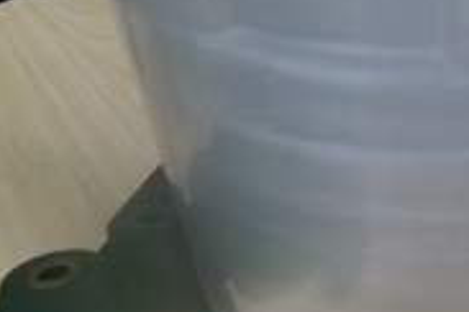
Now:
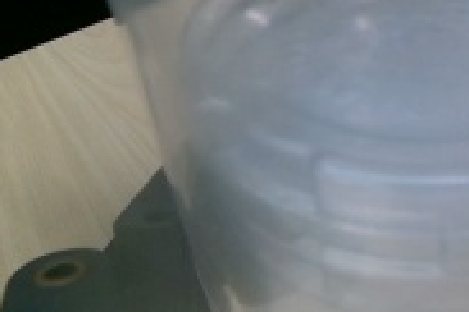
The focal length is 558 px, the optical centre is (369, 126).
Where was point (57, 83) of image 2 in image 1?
[33, 36]
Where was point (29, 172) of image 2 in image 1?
[3, 127]
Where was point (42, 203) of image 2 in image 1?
[17, 158]
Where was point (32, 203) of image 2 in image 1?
[6, 158]
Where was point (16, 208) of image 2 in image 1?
out of view
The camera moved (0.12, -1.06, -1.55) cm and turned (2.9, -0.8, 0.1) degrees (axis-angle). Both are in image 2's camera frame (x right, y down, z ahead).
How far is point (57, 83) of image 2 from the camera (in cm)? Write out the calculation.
Same point in image 1: (33, 36)
Lens distortion: small
With the camera's turn undone = (33, 36) rotated by (-2.9, 0.8, -0.1) degrees = (46, 66)
Parallax in y = 66 − 83 = -17 px
Pixels from centre = 66 − 126 = -60 px
Depth = (focal length × move down − pixels from centre × move ahead) ÷ parallax = (558 × (-1.06) − (-60) × (-1.55)) ÷ (-17) = (-591.48 − 93) ÷ (-17) = -684.48 ÷ (-17) = 40.3 cm
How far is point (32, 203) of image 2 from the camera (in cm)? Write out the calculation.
Same point in image 1: (6, 158)
Lens distortion: small
With the camera's turn undone = (6, 158) rotated by (-2.9, 0.8, -0.1) degrees = (16, 187)
Parallax in x = 16 − 32 = -16 px
Pixels from centre = 16 − 369 = -353 px
Depth = (focal length × move right − pixels from centre × move ahead) ÷ parallax = (558 × 0.12 − (-353) × (-1.55)) ÷ (-16) = (66.96 − 547.15) ÷ (-16) = -480.19 ÷ (-16) = 30.0 cm
